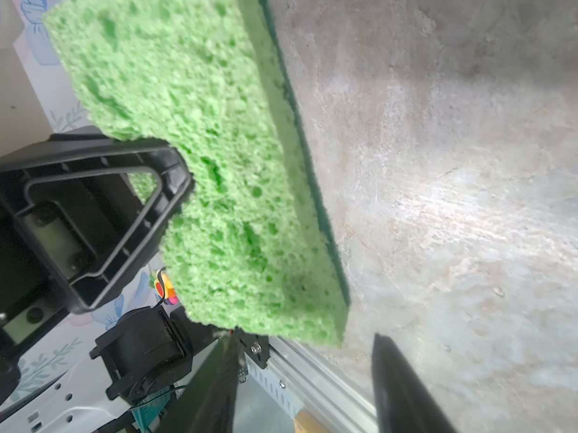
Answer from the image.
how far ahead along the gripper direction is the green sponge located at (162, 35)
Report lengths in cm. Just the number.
2.8
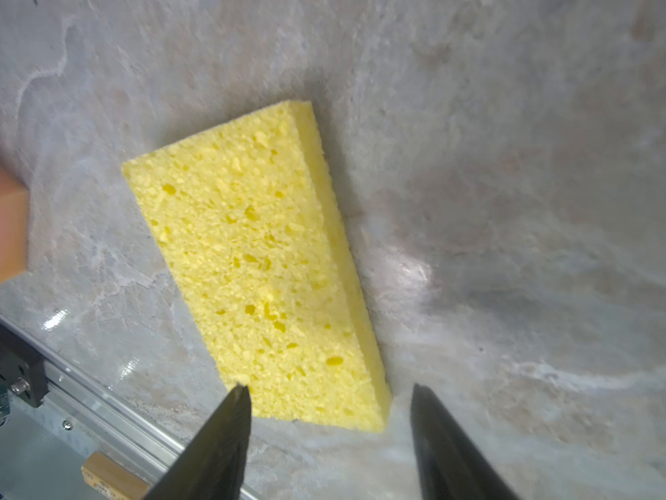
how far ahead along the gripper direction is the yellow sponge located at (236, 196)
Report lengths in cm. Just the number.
3.5
